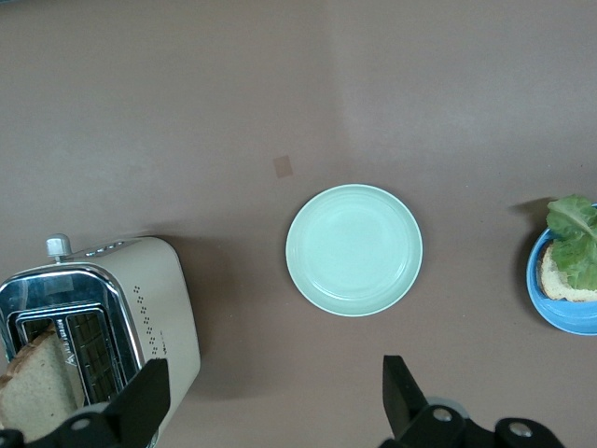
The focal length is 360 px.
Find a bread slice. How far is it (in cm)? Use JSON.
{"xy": [556, 288], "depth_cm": 53.0}
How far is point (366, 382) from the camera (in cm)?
59.0
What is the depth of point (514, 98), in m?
0.506
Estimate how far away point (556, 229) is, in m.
0.507
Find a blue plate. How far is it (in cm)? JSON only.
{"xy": [569, 316], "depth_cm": 54.3}
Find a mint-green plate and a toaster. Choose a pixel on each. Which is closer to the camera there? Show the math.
Mint-green plate: at (353, 243), depth ≈ 54.4 cm
Toaster: at (113, 298), depth ≈ 39.1 cm
Compare the depths: 39.1 < 54.4
Closer: toaster
